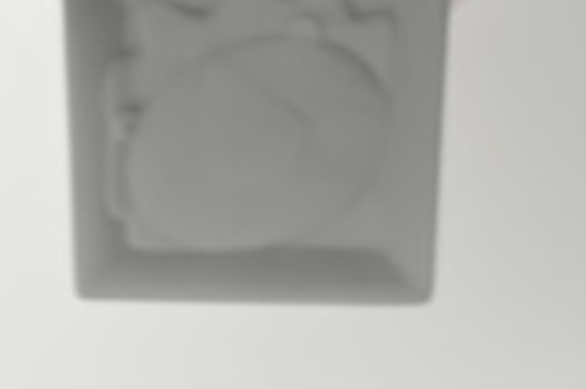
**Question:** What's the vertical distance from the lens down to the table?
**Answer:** It's 267 millimeters up.

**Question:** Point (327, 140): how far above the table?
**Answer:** It's 107 millimeters up.

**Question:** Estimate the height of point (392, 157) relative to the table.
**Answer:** It's 107 millimeters up.

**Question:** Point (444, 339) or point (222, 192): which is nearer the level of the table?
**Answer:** It's point (444, 339).

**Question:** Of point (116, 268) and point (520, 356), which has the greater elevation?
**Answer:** It's point (116, 268).

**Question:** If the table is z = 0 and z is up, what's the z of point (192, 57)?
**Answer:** Its height is 107 millimeters.

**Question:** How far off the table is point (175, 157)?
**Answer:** It's 107 millimeters up.

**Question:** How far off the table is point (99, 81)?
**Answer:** Its height is 107 millimeters.

